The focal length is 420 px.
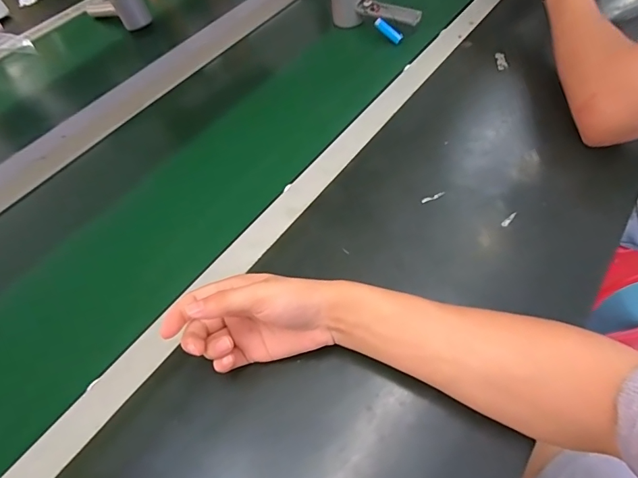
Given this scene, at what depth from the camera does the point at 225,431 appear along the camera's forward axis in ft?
1.156

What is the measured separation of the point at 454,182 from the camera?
19.33 inches

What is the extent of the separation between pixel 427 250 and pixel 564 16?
349 millimetres

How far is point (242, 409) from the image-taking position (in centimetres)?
36.3

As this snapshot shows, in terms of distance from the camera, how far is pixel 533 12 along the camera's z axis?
661 millimetres

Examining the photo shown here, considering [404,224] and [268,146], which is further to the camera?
[268,146]

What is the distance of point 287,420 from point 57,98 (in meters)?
1.410

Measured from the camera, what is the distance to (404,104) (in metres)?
0.578

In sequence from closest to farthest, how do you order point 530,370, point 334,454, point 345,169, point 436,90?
point 530,370 < point 334,454 < point 345,169 < point 436,90

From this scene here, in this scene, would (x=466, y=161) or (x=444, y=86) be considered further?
(x=444, y=86)

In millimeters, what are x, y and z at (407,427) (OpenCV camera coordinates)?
(74, 157, 348)

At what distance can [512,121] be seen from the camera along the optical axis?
0.524 m

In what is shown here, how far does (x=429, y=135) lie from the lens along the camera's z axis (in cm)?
53.3

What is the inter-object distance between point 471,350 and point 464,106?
0.362 metres

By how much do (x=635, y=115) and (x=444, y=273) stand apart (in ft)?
0.885

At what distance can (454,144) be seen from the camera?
52.1cm

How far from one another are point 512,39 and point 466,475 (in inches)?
23.88

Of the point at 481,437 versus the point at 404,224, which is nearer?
the point at 481,437

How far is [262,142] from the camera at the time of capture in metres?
0.702

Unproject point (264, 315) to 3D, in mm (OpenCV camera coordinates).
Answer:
(-45, 63, 341)

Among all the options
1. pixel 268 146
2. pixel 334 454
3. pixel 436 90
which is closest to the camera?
pixel 334 454

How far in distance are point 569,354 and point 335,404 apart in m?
0.187

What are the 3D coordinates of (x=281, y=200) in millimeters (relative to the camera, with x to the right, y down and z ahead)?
(-46, -46, 503)
